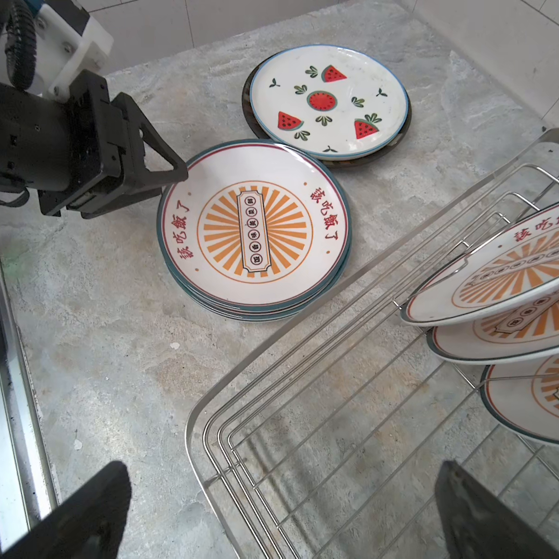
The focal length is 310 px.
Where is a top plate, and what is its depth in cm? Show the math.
Location: (329, 101)
Edges: (259, 69), (398, 131)
Apparent span = sqrt((398 - 259)**2 + (131 - 69)**2) = 152 px
Actual span ~ 20.7 cm
Distance = focal length * actual span / apparent span = 310 * 20.7 / 152 = 42.2 cm
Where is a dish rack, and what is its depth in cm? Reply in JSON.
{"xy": [323, 435], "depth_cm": 27.8}
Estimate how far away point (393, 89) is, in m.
0.428
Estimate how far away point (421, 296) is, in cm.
30.1
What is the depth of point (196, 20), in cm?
52.7
